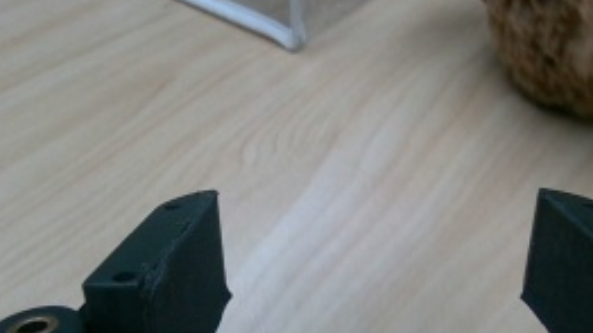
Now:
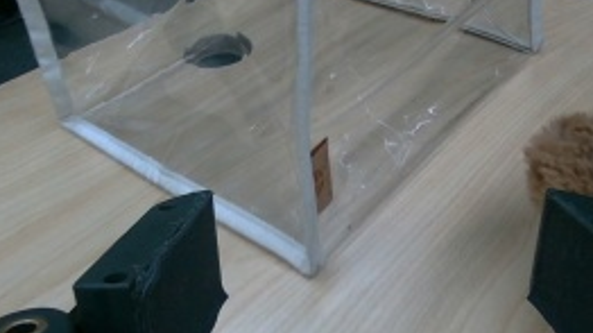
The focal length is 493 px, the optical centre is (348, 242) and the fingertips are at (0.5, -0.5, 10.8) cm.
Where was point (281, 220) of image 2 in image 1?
[275, 14]
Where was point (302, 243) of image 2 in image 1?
[289, 27]
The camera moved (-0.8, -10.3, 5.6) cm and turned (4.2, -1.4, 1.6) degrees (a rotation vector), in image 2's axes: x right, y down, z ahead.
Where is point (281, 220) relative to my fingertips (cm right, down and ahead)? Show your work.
In image 1: (275, 14)
Lens distortion: small
Corrected for the turn = (275, 14) rotated by (-4.2, 1.4, -1.6) degrees = (284, 59)
Shift in y = 59 - 220 = -161 px
Pixels from centre = 59 - 242 = -183 px
Depth = (focal length · move down - pixels from centre · move ahead) / shift = (493 · (-10.3) - (-183) · 5.6) / (-161) = (-5077.9 - (-1024.8)) / (-161) = -4053.1 / (-161) = 25.2 cm
Right of the camera = (x - centre x) · depth / focal length = (281 - 348) · 25.2 / 493 = -3.4 cm
Down from the camera = (y - centre y) · depth / focal length = (220 - 242) · 25.2 / 493 = -1.1 cm
Offset = (right, down, depth) - fingertips = (-3.4, -1.1, 25.2) - (0.5, -0.5, 10.8) = (-3.9, -0.6, 14.4) cm
Would closing now pinch that exact spot? no
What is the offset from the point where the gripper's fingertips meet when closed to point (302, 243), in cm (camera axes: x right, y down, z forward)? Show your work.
In image 1: (289, 27)
Lens distortion: small
Corrected for the turn = (289, 27) rotated by (-4.2, 1.4, -1.6) degrees = (297, 71)
Shift in y = 71 - 243 = -172 px
Pixels from centre = 71 - 242 = -171 px
Depth = (focal length · move down - pixels from centre · move ahead) / shift = (493 · (-10.3) - (-171) · 5.6) / (-172) = (-5077.9 - (-957.6)) / (-172) = -4120.3 / (-172) = 24.0 cm
Right of the camera = (x - centre x) · depth / focal length = (302 - 348) · 24.0 / 493 = -2.2 cm
Down from the camera = (y - centre y) · depth / focal length = (243 - 242) · 24.0 / 493 = 0.0 cm
Offset = (right, down, depth) - fingertips = (-2.2, 0.0, 24.0) - (0.5, -0.5, 10.8) = (-2.7, 0.5, 13.2) cm
Would closing now pinch that exact spot? no
